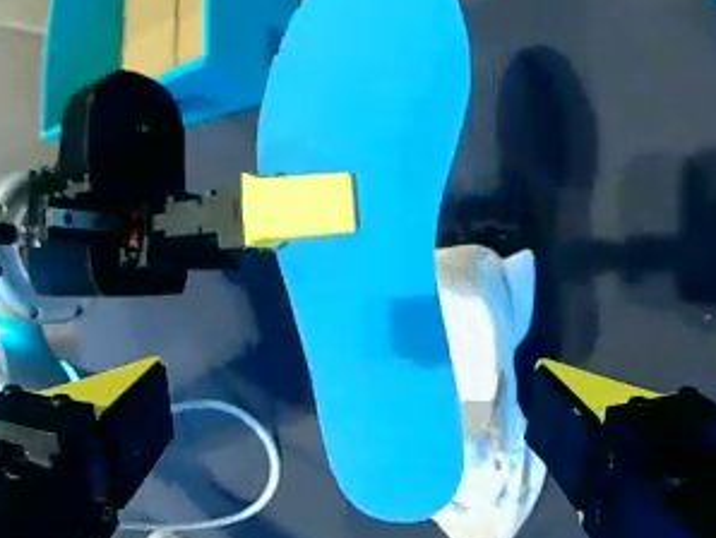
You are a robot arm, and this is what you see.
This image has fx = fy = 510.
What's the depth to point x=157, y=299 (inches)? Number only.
27.0
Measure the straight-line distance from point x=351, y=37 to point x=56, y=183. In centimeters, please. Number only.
16.4
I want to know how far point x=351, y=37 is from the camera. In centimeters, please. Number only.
19.4
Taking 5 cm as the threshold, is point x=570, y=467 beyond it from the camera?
Yes.
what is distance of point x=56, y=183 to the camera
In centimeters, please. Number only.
22.2
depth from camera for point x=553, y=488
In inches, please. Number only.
16.3
